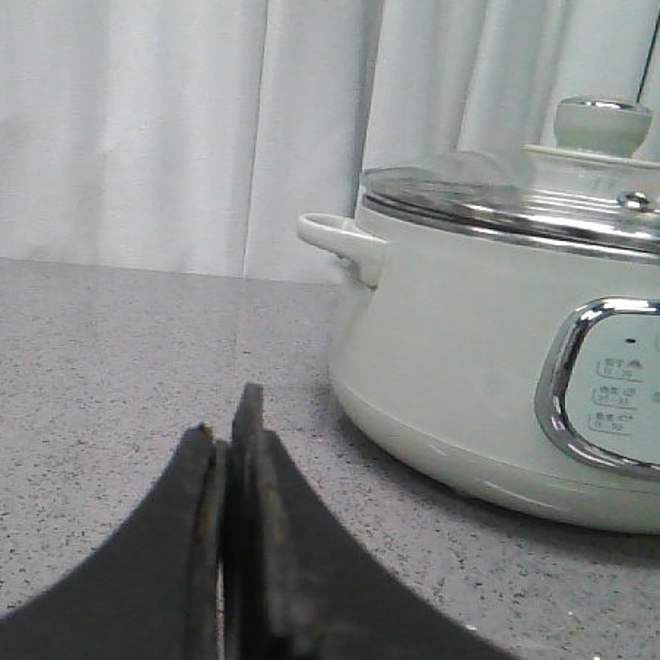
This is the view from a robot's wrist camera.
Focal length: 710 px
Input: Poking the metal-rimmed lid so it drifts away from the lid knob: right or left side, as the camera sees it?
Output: Right
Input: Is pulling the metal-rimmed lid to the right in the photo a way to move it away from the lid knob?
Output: No
